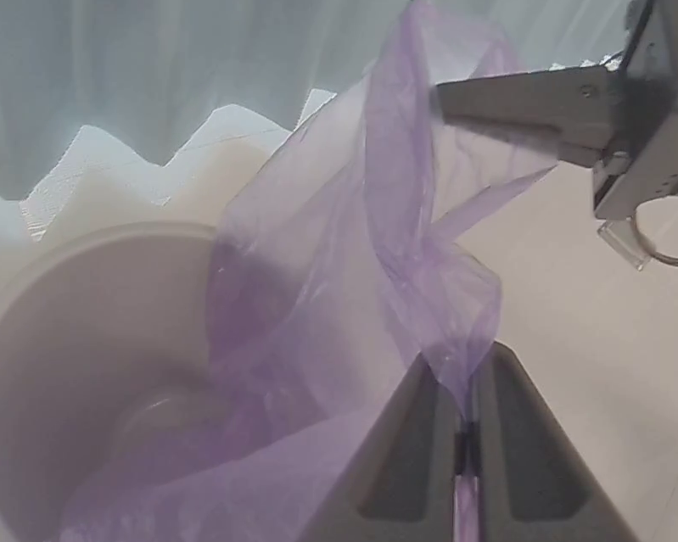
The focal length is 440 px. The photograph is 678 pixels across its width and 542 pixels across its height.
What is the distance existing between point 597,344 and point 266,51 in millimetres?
649

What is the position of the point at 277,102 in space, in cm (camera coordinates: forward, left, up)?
(64.9, 10.2, 25.1)

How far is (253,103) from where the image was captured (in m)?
0.660

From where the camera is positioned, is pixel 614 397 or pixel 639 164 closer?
pixel 639 164

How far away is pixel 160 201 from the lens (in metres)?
0.588

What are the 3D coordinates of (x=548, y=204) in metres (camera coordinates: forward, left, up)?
(0.753, -0.387, 0.109)

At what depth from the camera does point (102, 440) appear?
1.323 ft

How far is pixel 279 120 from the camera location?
0.673m

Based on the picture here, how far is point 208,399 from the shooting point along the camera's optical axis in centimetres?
45.7

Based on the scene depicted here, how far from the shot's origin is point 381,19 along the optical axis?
0.621m

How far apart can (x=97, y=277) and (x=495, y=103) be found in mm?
265

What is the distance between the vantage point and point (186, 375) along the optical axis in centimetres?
43.2

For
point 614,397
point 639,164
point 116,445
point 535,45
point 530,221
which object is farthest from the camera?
point 535,45

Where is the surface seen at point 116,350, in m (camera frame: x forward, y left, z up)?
(0.354, 0.175, -0.069)

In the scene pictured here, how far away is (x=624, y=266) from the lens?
69.6cm

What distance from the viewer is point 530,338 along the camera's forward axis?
1.901ft

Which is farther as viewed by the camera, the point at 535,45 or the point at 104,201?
the point at 535,45

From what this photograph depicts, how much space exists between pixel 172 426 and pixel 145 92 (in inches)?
14.23

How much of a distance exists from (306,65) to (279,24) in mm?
72

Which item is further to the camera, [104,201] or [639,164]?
[104,201]

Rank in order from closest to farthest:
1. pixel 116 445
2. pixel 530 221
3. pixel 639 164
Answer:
pixel 639 164
pixel 116 445
pixel 530 221

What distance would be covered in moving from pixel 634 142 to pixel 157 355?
39.0 cm

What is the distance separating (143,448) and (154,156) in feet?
1.136
